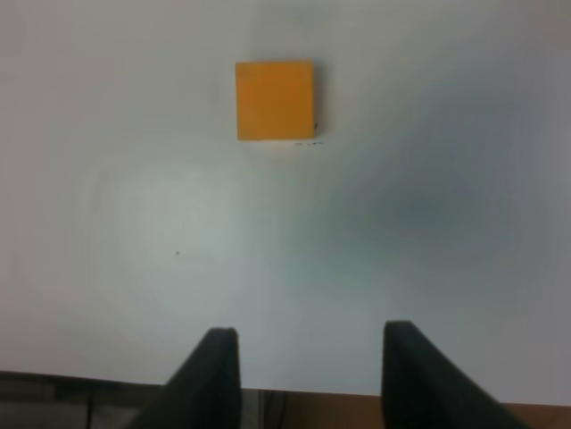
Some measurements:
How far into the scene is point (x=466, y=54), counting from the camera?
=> 320 mm
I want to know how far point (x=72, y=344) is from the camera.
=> 339 mm
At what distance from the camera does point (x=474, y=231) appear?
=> 329 mm
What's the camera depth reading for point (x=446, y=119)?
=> 323 mm
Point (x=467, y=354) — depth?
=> 336 mm
